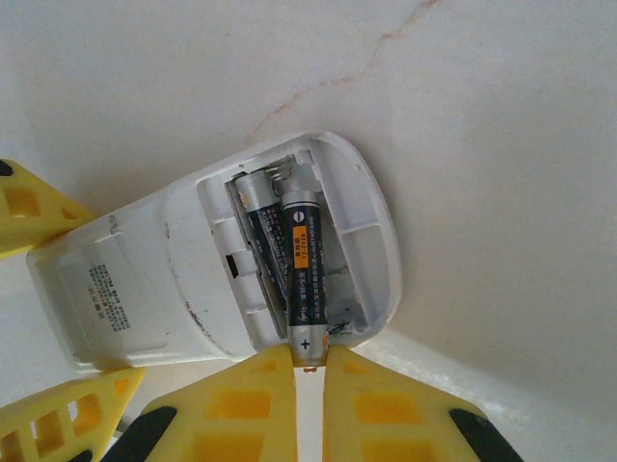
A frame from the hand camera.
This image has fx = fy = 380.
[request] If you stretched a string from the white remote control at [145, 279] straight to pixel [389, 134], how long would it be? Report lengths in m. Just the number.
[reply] 0.09
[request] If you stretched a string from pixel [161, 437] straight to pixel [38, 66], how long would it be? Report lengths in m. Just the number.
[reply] 0.16
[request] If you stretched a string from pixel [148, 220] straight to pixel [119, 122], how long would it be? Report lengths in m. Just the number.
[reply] 0.05
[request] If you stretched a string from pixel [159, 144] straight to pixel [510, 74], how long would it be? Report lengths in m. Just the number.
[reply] 0.11
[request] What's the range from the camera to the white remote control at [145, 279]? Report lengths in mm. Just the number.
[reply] 121
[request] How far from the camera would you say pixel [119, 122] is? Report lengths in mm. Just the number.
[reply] 135
